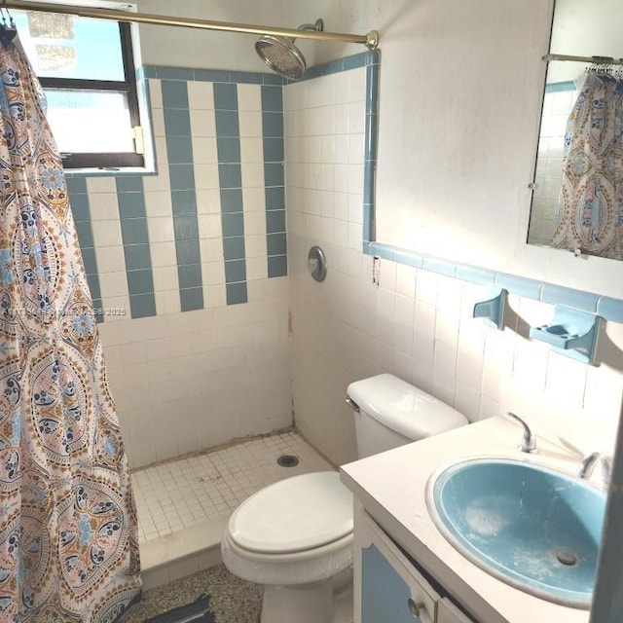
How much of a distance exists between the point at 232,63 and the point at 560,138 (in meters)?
1.58

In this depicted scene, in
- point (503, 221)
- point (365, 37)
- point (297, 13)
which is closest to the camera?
point (503, 221)

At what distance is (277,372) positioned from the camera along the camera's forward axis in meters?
2.83

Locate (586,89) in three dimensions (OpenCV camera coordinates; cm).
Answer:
(62, -50, 120)

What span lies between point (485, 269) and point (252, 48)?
1.55 m

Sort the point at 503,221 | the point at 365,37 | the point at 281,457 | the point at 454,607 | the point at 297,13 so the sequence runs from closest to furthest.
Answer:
the point at 454,607, the point at 503,221, the point at 365,37, the point at 297,13, the point at 281,457

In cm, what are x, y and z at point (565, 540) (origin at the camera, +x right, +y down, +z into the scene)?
(56, 50, 117)

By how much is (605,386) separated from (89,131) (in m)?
2.16

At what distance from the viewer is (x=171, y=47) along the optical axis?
2209mm

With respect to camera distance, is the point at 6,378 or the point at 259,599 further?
the point at 259,599

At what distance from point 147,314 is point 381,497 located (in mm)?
1603

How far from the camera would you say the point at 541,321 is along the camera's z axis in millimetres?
1363

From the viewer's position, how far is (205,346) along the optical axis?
103 inches

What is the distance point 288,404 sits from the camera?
2910 mm

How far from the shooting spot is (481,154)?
1479 millimetres

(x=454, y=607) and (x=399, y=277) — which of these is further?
(x=399, y=277)

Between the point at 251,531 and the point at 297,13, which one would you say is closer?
the point at 251,531

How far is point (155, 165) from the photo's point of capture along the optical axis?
2.30 meters

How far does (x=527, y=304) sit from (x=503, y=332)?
12 centimetres

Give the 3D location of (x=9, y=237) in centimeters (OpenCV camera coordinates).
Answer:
(-81, -20, 143)

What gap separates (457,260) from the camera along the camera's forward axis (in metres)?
1.61

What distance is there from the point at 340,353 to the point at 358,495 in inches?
44.1

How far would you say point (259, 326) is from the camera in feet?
8.90
